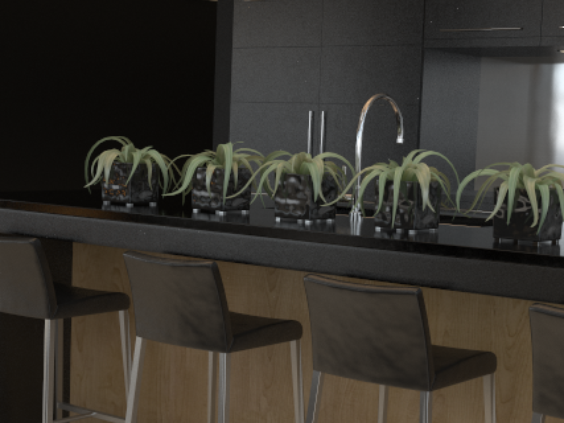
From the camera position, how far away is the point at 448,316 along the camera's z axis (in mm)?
3707

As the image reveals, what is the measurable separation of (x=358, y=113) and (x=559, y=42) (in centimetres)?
131

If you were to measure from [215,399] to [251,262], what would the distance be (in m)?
1.05

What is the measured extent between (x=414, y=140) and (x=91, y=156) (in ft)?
17.9

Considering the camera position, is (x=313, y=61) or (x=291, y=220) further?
(x=313, y=61)

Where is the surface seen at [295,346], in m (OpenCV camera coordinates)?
(0.04, 0.44, 3.75)

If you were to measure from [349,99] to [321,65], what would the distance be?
295 millimetres

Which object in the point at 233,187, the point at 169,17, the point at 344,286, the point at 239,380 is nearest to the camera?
the point at 344,286

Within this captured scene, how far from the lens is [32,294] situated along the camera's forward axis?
3.97 meters

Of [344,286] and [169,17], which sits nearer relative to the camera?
[344,286]

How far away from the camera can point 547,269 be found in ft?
9.42

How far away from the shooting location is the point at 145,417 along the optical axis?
4.55 meters

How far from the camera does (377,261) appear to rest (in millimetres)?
3178

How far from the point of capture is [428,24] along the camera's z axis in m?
6.62

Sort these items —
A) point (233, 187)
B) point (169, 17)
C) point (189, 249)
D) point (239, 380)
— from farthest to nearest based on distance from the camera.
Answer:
point (169, 17) > point (239, 380) > point (233, 187) > point (189, 249)

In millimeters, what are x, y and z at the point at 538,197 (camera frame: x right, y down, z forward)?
(689, -36, 3138)

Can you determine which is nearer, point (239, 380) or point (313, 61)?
point (239, 380)

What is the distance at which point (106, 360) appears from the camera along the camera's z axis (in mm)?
4679

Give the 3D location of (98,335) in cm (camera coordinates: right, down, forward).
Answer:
(-74, 50, 470)

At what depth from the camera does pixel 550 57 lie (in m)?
6.92

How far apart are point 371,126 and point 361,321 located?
12.7ft

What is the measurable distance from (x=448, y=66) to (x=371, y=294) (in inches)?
160

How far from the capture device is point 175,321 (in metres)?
3.55
